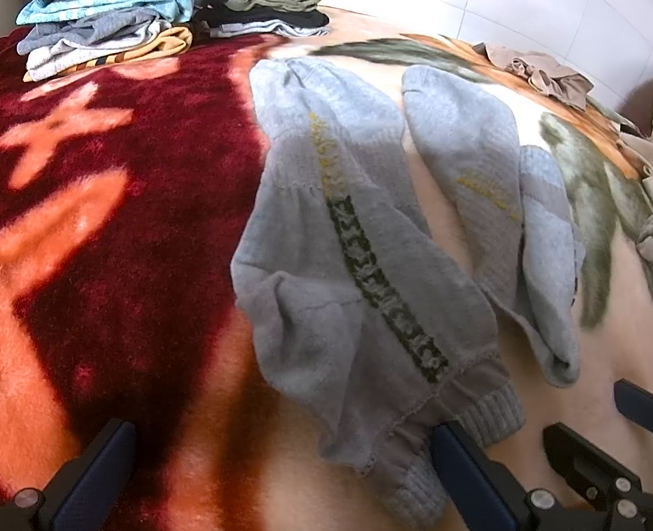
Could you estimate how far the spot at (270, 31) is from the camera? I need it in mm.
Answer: 341 millimetres
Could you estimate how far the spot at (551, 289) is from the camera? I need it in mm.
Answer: 125 millimetres
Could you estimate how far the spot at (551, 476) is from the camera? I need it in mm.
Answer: 103 millimetres
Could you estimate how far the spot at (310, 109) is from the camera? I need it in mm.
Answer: 152 millimetres
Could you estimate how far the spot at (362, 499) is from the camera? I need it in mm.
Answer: 86 millimetres
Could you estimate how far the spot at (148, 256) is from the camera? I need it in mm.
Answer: 119 millimetres
